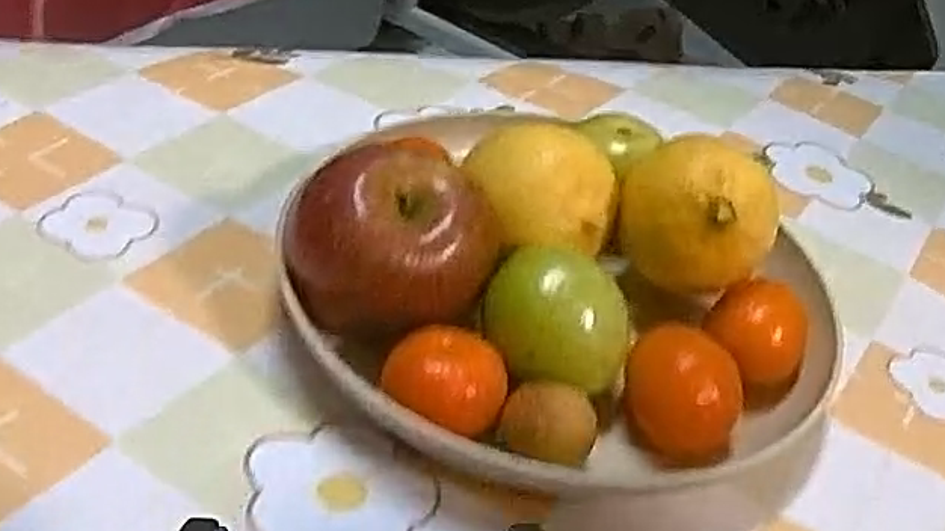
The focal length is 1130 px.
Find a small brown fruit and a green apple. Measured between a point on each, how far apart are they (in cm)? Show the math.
Small brown fruit: at (547, 421), depth ≈ 31.9 cm
Green apple: at (556, 314), depth ≈ 33.2 cm
Gap in the image plane ≈ 3.1 cm
Depth gap = 33.2 − 31.9 = 1.3 cm
Total distance = √(gap in the image plane² + depth gap²) = √(3.1² + 1.3²) = 3.4 cm
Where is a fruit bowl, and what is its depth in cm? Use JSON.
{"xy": [803, 409], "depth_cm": 34.2}
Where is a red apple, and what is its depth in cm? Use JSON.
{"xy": [394, 239], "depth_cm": 33.7}
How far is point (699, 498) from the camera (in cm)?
33.8
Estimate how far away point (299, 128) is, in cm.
48.1
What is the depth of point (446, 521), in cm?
32.2
